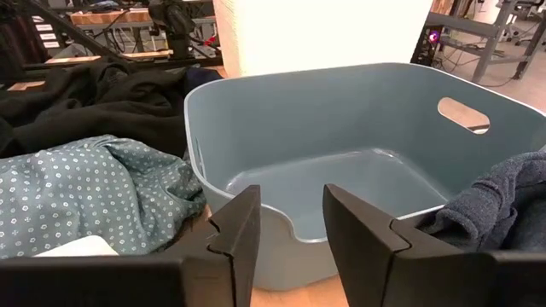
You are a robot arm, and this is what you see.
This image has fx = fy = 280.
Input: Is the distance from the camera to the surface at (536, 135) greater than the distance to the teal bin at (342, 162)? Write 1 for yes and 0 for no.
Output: 0
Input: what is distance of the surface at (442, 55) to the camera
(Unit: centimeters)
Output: 344.5
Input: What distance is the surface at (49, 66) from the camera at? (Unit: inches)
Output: 25.9
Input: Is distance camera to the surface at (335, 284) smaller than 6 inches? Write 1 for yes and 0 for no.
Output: 0
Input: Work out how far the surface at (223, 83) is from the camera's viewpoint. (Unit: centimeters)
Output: 28.4
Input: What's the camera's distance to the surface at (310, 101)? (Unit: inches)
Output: 12.9
